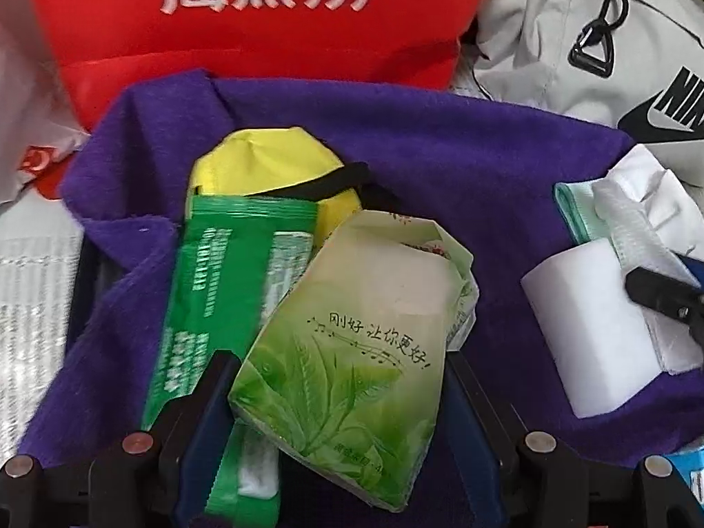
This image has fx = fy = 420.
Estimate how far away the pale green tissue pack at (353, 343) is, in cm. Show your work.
Actual span ~ 4.9 cm
Endpoints: (275, 313), (442, 378)
Span in the image = sqrt((442 - 275)**2 + (378 - 313)**2) = 179 px
Depth = focal length * actual span / span in the image = 420 * 4.9 / 179 = 11.5 cm
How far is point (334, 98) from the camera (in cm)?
21.1
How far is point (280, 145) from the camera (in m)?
0.184
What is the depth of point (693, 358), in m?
0.164
